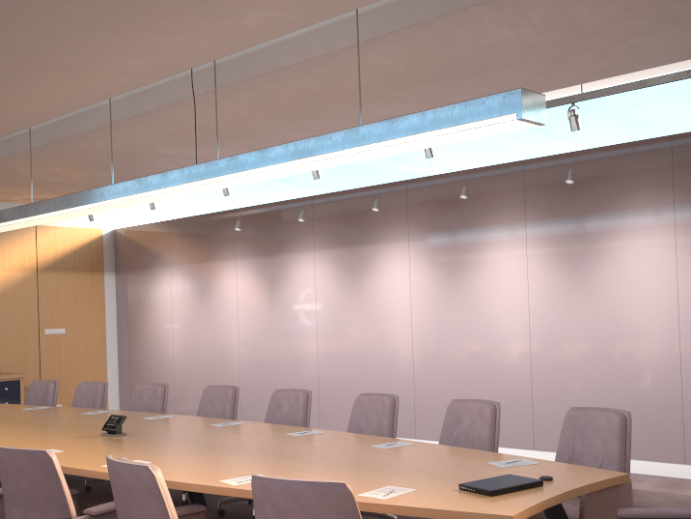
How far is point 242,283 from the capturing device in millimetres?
11703

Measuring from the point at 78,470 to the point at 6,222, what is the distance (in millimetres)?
3160

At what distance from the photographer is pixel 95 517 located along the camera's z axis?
14.4ft

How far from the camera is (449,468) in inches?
172

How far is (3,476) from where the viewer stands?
14.7 ft

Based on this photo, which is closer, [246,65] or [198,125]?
[246,65]

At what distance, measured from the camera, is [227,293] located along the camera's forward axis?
1194cm

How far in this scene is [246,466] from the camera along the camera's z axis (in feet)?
15.4

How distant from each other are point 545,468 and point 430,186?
551 centimetres

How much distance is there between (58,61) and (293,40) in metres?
1.38

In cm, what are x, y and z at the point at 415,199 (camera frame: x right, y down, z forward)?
(78, -67, 956)

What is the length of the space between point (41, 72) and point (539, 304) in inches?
200

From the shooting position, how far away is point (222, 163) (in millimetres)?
5280

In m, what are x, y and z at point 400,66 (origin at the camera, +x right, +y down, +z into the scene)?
(0.34, -1.20, 5.39)

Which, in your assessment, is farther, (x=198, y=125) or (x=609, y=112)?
(x=609, y=112)

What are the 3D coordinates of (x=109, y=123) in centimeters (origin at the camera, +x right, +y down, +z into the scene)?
(-182, -105, 682)

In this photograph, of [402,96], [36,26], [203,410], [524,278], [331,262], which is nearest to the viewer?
[36,26]

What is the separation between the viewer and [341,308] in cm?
1037

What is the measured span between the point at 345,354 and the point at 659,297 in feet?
13.3

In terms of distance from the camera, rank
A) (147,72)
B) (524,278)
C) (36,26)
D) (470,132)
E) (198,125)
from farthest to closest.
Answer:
1. (524,278)
2. (198,125)
3. (147,72)
4. (36,26)
5. (470,132)

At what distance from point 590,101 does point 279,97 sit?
373 centimetres

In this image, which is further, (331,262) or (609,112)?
(331,262)

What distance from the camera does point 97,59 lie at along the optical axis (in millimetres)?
5145
